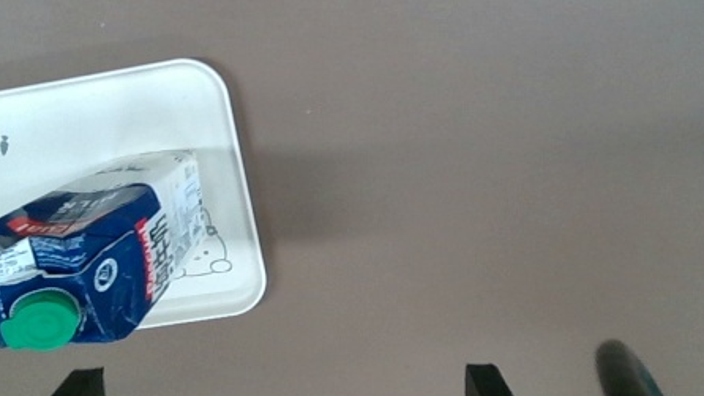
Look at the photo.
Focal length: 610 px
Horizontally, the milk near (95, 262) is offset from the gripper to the left.
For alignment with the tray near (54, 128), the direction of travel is left.
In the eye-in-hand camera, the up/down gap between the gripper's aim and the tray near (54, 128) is 1.7 inches up.
